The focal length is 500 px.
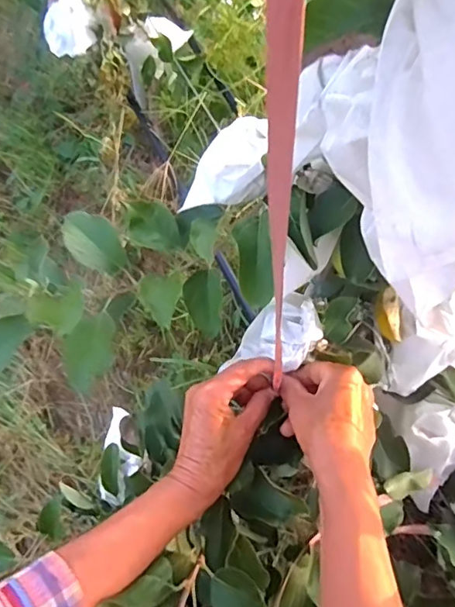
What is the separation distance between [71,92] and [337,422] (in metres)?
1.336

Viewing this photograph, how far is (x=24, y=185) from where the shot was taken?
135.7 centimetres

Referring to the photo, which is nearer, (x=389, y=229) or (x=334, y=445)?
(x=389, y=229)

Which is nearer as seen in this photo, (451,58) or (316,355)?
(451,58)

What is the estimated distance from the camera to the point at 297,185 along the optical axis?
40.8 cm

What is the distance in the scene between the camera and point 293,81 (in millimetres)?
149

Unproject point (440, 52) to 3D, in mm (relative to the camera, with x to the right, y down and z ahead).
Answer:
(88, -104, 200)

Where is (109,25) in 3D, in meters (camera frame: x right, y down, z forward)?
(-0.206, -0.486, 0.836)

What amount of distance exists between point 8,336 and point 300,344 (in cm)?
30.8

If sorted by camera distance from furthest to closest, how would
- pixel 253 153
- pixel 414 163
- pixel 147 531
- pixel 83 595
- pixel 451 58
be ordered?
1. pixel 253 153
2. pixel 147 531
3. pixel 83 595
4. pixel 414 163
5. pixel 451 58

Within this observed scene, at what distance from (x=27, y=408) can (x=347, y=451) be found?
1025 millimetres

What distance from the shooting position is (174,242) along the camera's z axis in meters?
0.537

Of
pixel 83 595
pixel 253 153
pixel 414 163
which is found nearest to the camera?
pixel 414 163

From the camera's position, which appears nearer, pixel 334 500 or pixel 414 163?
pixel 414 163

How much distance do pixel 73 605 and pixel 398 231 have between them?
12.54 inches

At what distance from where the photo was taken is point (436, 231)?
0.748 ft

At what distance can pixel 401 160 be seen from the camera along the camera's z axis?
22.4cm

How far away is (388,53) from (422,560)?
93.9cm

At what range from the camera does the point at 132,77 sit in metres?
0.936

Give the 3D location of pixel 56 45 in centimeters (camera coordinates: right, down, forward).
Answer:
(-30.8, -46.4, 86.2)

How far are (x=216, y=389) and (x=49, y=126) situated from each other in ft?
3.901

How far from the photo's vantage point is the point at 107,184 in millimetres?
1046

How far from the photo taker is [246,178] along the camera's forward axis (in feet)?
1.522
